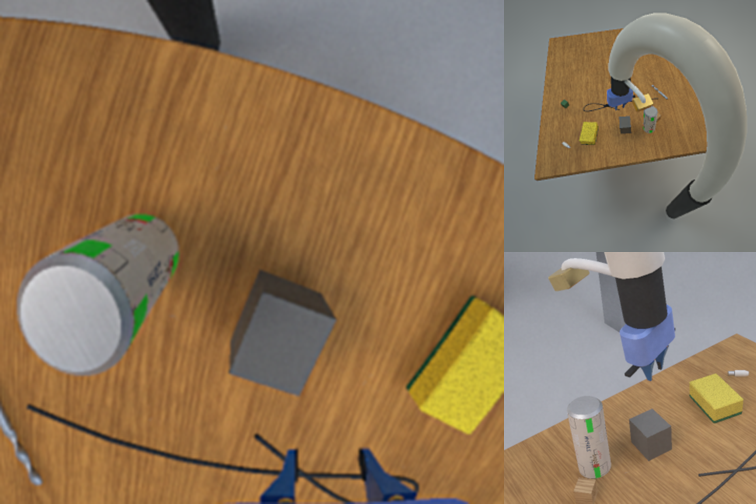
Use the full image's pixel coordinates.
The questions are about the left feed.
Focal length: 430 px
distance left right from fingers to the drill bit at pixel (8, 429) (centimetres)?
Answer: left: 26.1 cm
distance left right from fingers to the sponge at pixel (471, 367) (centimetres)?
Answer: right: 11.7 cm
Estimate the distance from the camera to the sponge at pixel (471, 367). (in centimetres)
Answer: 29.6 cm
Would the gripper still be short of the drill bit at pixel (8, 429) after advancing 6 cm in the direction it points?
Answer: yes
